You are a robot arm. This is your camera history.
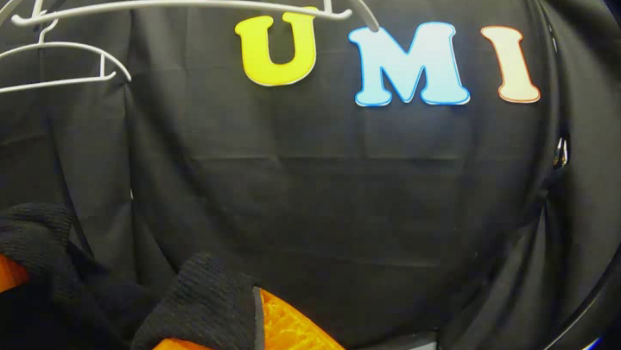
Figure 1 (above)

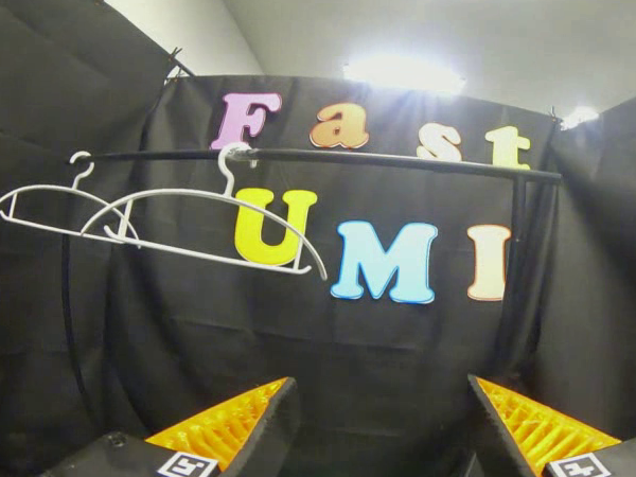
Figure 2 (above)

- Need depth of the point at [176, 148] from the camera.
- 1.300 metres
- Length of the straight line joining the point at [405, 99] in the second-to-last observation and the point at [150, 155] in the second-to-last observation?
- 0.914 metres
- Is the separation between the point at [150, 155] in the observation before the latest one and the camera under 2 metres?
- Yes
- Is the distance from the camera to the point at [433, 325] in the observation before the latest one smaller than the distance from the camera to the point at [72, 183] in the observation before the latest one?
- No
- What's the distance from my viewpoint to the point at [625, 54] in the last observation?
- 1.429 metres
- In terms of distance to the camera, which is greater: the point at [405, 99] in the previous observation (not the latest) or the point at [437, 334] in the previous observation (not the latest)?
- The point at [437, 334] in the previous observation (not the latest)
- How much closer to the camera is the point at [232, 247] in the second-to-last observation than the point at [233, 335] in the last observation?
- 0.164 metres
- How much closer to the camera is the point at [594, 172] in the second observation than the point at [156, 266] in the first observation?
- 0.177 metres
